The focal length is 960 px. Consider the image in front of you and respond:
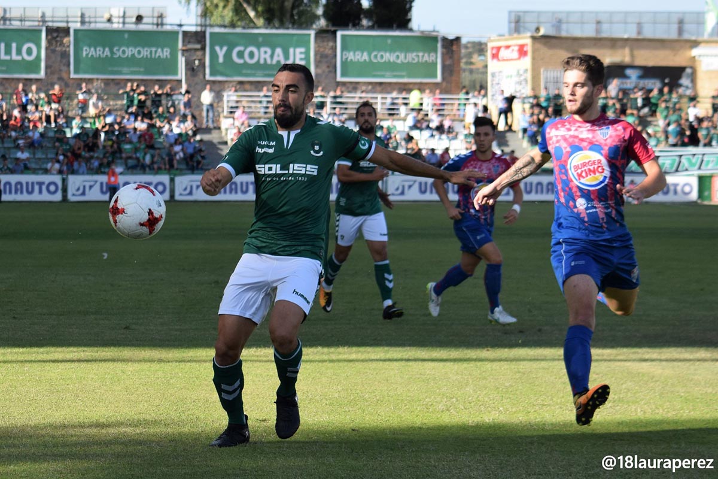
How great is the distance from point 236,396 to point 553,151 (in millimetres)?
2584

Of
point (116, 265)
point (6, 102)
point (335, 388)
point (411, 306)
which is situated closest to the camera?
point (335, 388)

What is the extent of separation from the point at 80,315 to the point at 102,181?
2292cm

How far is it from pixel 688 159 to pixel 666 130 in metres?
5.10

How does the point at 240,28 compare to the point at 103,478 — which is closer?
the point at 103,478

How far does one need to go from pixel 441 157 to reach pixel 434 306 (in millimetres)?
25504

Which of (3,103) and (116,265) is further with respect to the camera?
(3,103)

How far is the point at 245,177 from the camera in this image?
3338 cm

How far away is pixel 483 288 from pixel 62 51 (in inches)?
1601

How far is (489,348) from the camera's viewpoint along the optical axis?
29.2 feet

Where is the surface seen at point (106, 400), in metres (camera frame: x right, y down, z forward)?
(-1.73, 1.11, 6.62)

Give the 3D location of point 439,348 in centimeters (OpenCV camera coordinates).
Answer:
(74, 101, 887)

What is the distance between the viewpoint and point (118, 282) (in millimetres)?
13406

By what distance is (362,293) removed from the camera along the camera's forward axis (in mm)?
12688

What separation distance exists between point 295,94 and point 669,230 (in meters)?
18.8

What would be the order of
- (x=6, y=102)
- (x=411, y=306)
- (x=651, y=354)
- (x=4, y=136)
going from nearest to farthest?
(x=651, y=354) → (x=411, y=306) → (x=4, y=136) → (x=6, y=102)

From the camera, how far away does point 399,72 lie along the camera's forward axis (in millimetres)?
50938

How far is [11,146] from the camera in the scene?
36594 mm

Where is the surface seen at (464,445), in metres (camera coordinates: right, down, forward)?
(0.61, 1.20, 5.62)

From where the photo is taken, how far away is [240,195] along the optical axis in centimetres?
3409

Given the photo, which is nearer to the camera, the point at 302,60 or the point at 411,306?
the point at 411,306

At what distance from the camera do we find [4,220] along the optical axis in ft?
79.9

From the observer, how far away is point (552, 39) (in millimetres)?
54688
